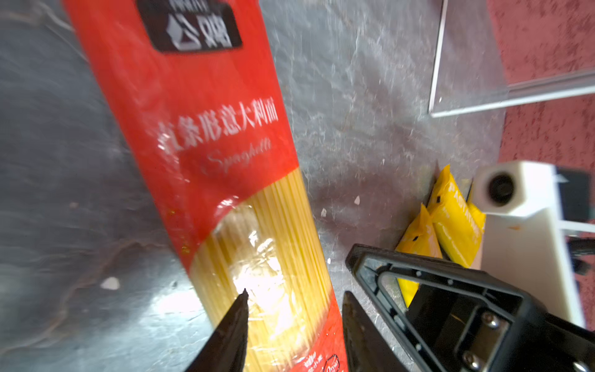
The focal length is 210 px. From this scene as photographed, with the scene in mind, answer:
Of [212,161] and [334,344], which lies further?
[334,344]

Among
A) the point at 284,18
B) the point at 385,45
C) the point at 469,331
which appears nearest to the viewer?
the point at 469,331

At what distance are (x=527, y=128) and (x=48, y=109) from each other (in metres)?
0.962

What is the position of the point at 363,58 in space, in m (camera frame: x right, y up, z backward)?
(0.066, 0.115, -0.203)

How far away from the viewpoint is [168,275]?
0.114 meters

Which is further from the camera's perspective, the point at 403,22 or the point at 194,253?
the point at 403,22

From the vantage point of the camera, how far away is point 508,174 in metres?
0.134

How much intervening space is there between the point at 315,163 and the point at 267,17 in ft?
0.332

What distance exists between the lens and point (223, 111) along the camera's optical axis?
97mm

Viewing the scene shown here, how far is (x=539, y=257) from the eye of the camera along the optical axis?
0.381 ft

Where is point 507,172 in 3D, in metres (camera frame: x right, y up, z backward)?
(0.137, 0.007, -0.135)

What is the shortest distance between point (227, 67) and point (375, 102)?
6.77 inches

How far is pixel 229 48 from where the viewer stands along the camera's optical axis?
0.098m

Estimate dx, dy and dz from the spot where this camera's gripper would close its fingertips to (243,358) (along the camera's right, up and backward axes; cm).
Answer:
(-2.0, -1.4, 1.1)

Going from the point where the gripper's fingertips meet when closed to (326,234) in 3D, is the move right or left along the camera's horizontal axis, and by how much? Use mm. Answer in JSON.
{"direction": "right", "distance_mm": 28}

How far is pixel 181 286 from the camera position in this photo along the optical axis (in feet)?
0.388

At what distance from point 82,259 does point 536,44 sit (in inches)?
34.57

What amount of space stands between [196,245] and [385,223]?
21.4cm

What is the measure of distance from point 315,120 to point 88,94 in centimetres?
13.4

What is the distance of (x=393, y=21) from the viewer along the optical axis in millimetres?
231

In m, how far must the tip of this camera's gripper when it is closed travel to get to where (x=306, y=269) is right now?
0.040

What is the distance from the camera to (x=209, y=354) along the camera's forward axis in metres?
0.063

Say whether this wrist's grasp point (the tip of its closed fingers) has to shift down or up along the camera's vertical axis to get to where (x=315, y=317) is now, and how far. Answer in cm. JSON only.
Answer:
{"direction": "down", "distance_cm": 3.0}

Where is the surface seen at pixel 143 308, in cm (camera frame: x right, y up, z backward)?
(-7.8, -6.0, -10.8)

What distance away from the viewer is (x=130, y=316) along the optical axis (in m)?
0.105

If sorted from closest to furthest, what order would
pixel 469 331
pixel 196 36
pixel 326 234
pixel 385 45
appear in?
pixel 196 36 → pixel 469 331 → pixel 326 234 → pixel 385 45

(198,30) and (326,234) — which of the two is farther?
(326,234)
